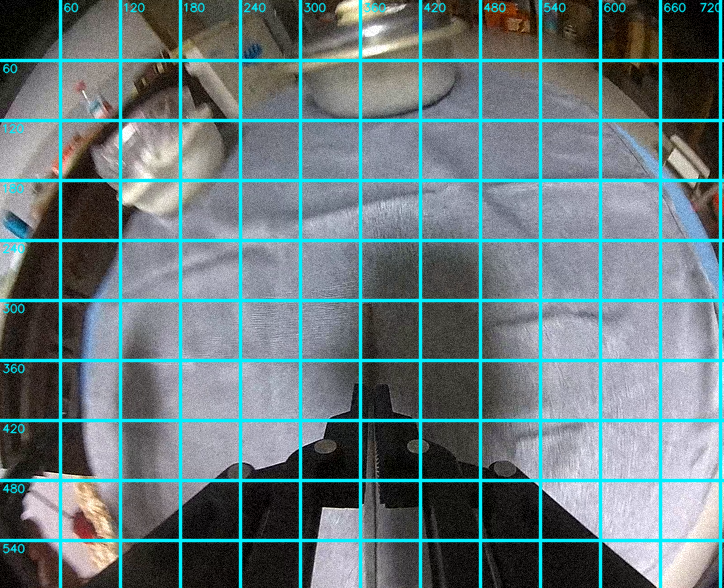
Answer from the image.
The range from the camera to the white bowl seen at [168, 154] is 210 mm.
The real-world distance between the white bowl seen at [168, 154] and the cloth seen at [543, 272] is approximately 373 mm.
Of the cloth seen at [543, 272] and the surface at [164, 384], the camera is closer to the cloth seen at [543, 272].
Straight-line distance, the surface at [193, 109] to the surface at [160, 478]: 417 mm.
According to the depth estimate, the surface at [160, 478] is 178 mm from the camera.
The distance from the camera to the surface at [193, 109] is 221 mm.
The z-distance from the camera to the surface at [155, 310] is 244 mm.
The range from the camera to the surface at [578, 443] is 113 mm.
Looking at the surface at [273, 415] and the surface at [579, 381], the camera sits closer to the surface at [579, 381].
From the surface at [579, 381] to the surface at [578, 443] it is 37 mm.
